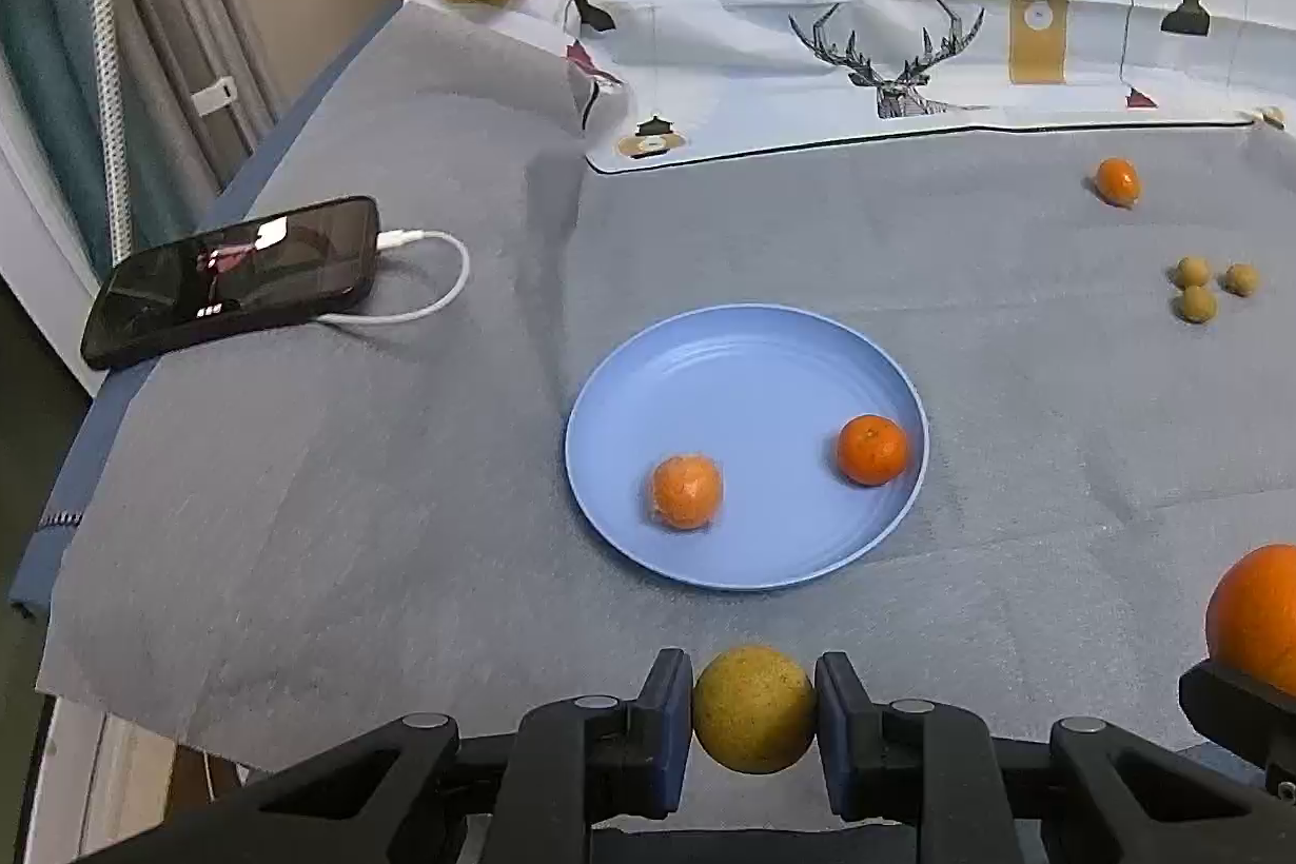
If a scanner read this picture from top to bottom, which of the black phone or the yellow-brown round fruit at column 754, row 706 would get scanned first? the black phone
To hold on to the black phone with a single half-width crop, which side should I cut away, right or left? right
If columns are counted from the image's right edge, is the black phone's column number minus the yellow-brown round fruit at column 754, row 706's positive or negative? positive
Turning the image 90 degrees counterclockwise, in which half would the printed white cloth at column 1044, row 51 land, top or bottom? top
